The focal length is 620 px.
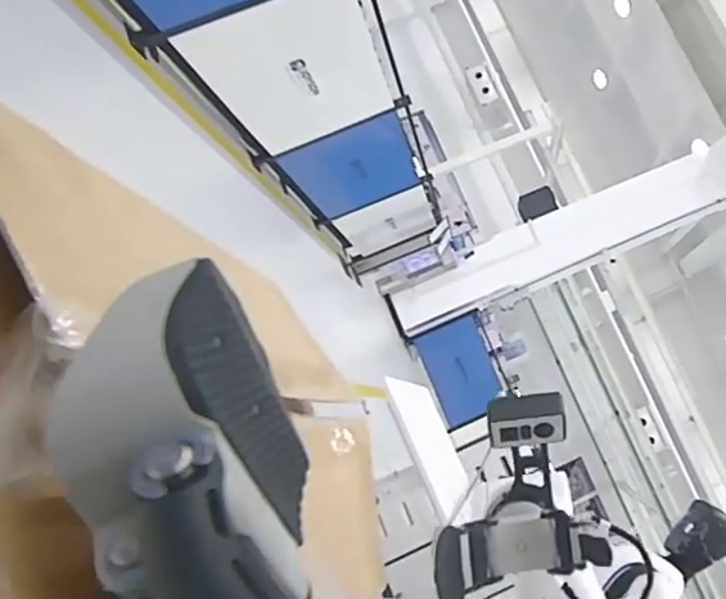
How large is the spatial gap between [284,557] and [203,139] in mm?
3537

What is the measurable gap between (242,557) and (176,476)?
0.013 metres

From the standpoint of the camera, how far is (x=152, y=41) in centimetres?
304.6

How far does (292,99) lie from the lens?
142.20 inches

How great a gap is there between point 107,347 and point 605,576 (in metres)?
0.561

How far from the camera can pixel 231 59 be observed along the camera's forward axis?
3.248 m

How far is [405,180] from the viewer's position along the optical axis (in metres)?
4.852

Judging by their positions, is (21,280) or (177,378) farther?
(21,280)

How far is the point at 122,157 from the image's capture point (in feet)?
8.285

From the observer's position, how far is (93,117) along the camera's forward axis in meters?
2.410

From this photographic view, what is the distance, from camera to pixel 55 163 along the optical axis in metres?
0.265

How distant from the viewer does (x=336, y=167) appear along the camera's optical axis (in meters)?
4.450

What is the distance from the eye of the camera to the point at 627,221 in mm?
4735

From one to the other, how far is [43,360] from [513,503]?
0.390m

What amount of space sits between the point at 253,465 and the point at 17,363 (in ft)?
0.417

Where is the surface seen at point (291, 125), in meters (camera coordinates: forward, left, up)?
(3.847, 0.417, 1.041)

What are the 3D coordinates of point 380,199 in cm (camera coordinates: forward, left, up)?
(504.9, -14.9, 80.3)

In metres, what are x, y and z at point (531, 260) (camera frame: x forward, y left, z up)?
(5.089, -1.411, 0.333)
